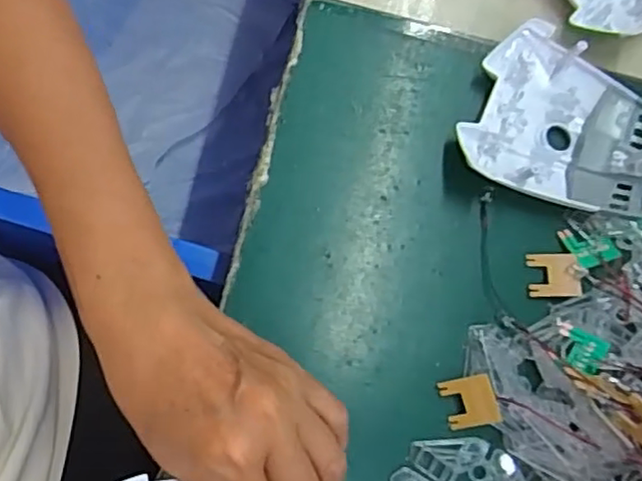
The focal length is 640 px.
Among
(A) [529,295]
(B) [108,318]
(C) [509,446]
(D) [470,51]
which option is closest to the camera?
(B) [108,318]

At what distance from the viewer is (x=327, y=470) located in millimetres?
278

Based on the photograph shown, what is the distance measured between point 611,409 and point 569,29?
22.1cm

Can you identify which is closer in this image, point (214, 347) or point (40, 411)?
point (214, 347)

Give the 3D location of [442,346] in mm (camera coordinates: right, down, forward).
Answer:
(64, 57, 356)

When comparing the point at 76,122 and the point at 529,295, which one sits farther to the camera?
the point at 529,295

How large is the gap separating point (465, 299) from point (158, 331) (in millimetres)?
177

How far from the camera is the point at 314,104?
0.385m

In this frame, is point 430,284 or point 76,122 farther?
point 430,284

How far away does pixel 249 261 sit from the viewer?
1.158 ft

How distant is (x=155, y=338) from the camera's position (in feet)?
0.879

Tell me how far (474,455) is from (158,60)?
0.626m

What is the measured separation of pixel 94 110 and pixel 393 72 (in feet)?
0.617

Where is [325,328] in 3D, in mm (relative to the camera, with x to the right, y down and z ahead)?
(2, 48, 349)

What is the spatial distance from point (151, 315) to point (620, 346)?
0.240 metres

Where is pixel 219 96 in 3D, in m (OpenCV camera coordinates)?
(-0.124, -0.176, 0.775)

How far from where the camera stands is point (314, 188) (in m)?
0.370

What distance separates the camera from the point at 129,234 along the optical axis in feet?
0.913

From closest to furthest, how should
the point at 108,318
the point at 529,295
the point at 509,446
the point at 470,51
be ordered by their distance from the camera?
the point at 108,318 < the point at 509,446 < the point at 529,295 < the point at 470,51

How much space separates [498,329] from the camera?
0.360m

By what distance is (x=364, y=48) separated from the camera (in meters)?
0.399

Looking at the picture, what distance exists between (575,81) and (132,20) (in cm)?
58.8

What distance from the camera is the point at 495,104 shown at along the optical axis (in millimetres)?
386
